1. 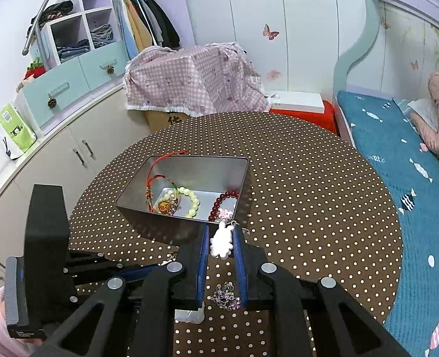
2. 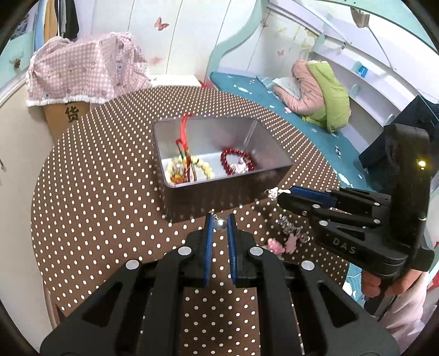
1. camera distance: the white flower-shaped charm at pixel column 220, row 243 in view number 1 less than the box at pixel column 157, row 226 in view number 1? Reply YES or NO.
YES
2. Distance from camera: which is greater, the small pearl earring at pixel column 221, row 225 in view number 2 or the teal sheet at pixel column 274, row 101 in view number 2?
teal sheet
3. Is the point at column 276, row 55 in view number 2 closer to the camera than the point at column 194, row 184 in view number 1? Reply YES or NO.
NO
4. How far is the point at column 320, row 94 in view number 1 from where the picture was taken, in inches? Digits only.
51.0
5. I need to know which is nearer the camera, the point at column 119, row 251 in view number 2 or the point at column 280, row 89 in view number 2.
point at column 119, row 251 in view number 2
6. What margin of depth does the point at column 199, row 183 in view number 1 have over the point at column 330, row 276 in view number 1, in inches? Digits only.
4.2
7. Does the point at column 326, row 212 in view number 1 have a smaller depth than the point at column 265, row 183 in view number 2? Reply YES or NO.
NO
